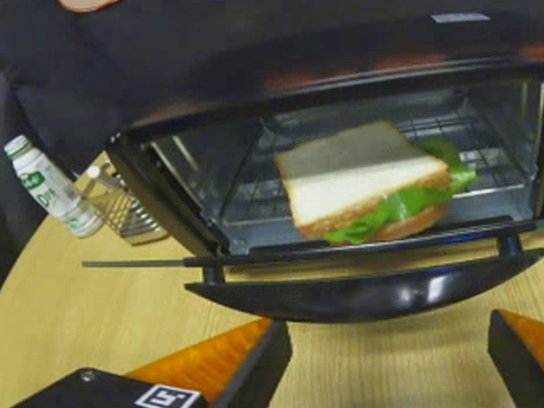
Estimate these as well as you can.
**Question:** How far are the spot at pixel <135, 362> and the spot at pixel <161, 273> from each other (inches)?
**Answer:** Roughly 5.0 inches.

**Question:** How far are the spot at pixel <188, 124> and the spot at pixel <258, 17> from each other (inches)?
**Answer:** Roughly 20.8 inches.

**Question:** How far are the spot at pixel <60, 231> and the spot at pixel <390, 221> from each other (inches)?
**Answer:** Roughly 23.6 inches.

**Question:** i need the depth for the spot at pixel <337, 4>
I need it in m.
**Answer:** Roughly 0.594 meters.

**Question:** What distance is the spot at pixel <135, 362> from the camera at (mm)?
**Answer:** Roughly 346 millimeters.

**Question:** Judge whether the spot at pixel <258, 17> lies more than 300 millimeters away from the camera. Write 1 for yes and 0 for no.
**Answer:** 1

